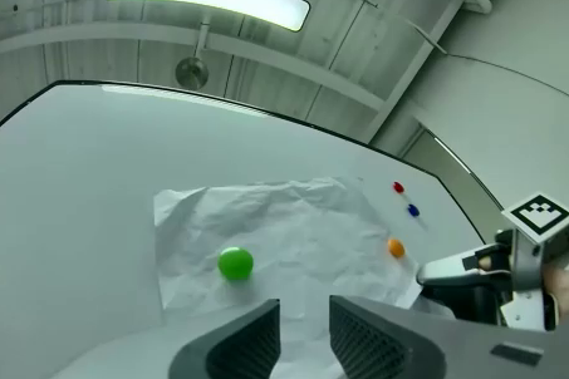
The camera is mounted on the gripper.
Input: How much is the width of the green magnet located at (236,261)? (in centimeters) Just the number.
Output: 2.8
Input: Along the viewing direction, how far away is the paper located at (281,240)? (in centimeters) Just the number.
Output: 19.5
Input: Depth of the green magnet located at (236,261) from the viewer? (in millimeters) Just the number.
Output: 141
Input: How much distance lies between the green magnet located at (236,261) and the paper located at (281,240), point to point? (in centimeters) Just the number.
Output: 6.2
